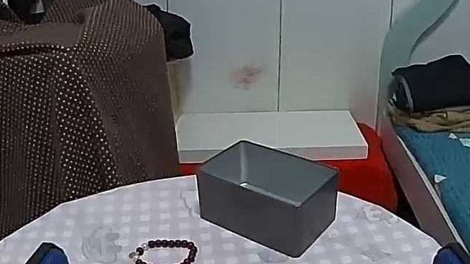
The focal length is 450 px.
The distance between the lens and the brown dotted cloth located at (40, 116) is 85.4 cm.
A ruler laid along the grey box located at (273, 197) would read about 16.8 cm.
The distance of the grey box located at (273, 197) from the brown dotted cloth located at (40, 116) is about 61.2 cm.
